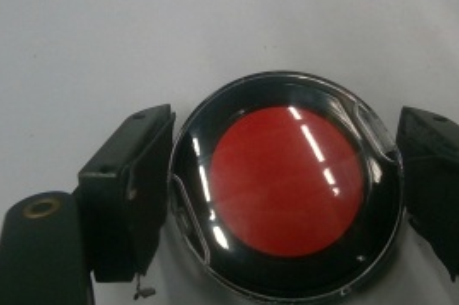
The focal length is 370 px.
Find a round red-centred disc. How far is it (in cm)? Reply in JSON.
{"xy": [285, 176], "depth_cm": 9.6}
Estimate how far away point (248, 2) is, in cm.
13.2
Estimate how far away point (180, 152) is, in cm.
8.9
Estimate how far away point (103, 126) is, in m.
0.112
